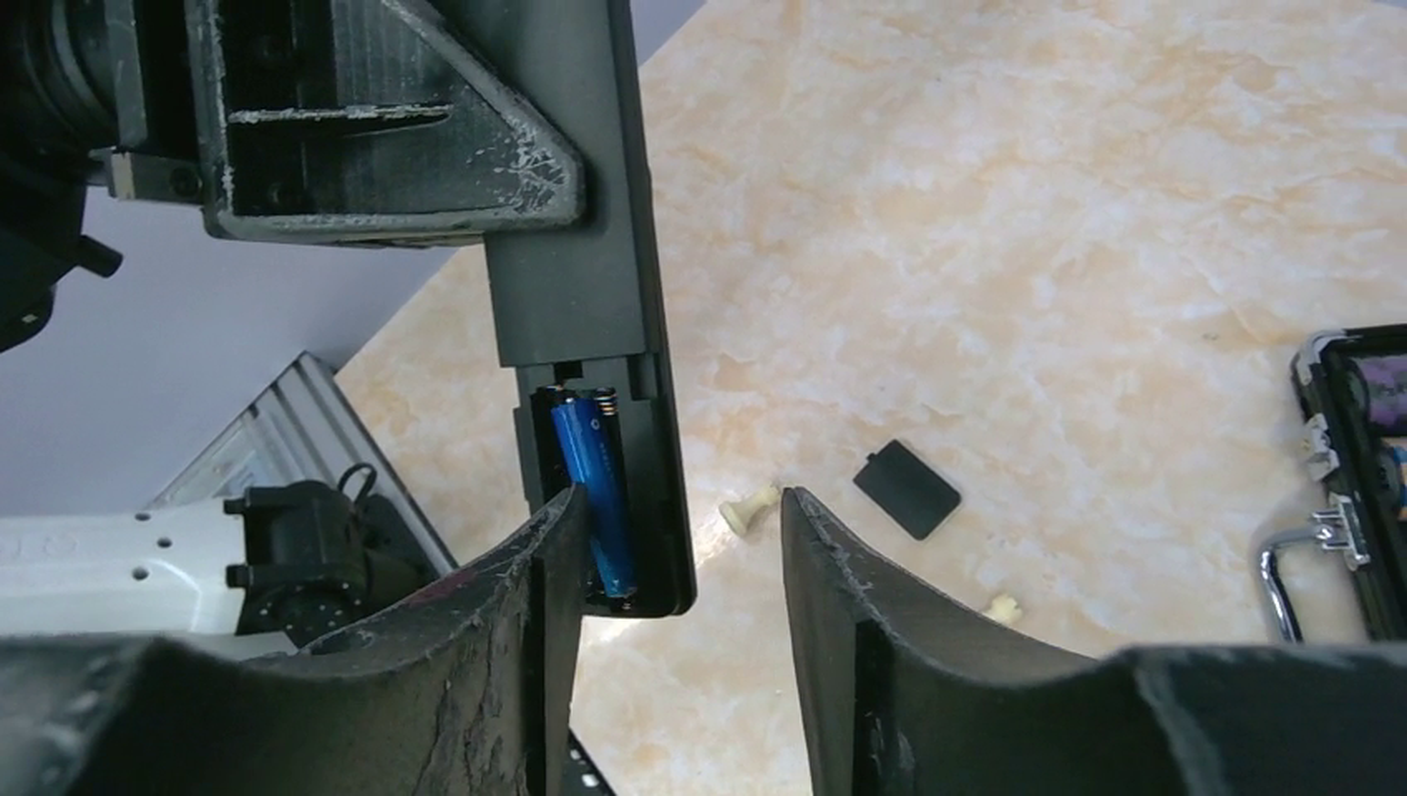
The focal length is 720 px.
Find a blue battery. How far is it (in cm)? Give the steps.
Pixel: (578, 422)
Edge pixels: (572, 397), (626, 596)
Size in pixels = sqrt((626 - 572)^2 + (596 - 397)^2) = 206 px
Actual size ≈ 4.2 cm
Depth = focal length * actual size / size in pixels = 720 * 4.2 / 206 = 14.7 cm
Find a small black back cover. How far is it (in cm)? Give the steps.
Pixel: (896, 480)
Edge pixels: (871, 455), (942, 520)
Size in pixels = sqrt((942 - 871)^2 + (520 - 455)^2) = 96 px
Actual size ≈ 5.8 cm
Depth = focal length * actual size / size in pixels = 720 * 5.8 / 96 = 43.5 cm
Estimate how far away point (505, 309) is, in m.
0.15
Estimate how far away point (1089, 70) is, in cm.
52.1
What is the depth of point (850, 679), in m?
0.08
